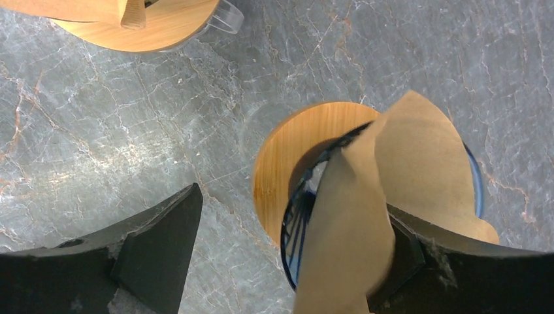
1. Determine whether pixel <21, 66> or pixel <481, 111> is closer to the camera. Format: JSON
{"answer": "pixel <21, 66>"}
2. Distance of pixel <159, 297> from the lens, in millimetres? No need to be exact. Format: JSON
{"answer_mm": 94}
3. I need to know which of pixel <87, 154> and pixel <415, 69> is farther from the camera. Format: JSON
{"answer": "pixel <415, 69>"}
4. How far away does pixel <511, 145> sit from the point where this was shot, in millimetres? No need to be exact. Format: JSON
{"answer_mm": 385}
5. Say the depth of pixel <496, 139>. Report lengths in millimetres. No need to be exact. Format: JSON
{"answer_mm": 376}
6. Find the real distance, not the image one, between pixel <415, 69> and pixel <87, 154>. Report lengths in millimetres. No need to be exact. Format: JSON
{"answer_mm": 358}
